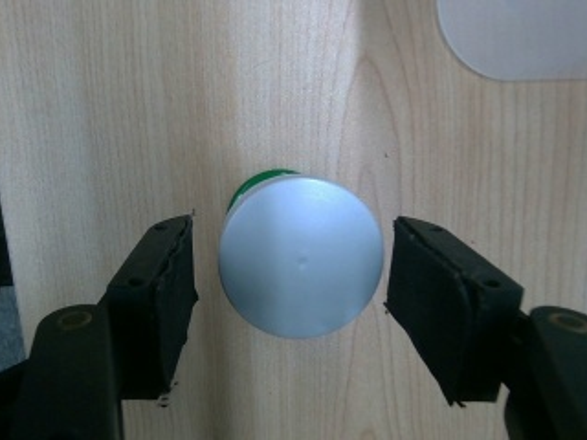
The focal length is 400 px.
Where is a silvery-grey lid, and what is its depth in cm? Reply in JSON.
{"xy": [301, 266], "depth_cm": 9.6}
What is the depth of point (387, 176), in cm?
14.7
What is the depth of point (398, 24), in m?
0.138
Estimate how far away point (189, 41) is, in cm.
13.6
